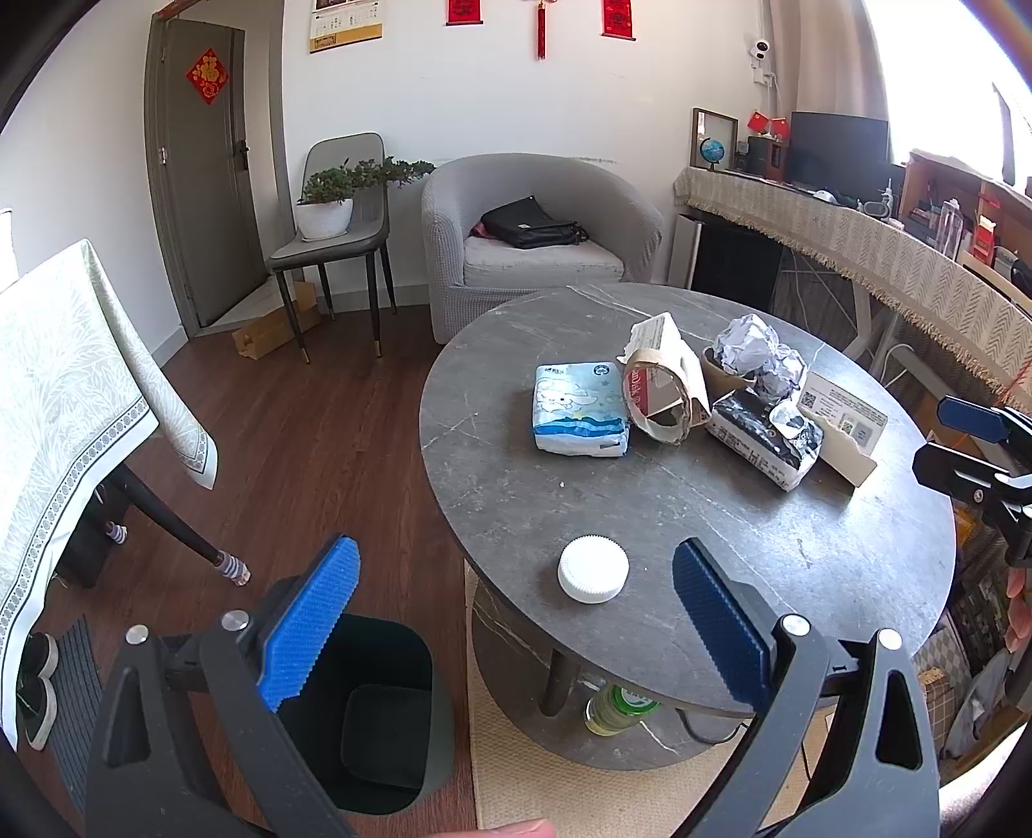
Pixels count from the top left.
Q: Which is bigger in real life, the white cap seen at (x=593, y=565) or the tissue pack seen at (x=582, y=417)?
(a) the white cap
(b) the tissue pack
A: b
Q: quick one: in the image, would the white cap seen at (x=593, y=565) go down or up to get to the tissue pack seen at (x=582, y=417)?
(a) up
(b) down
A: a
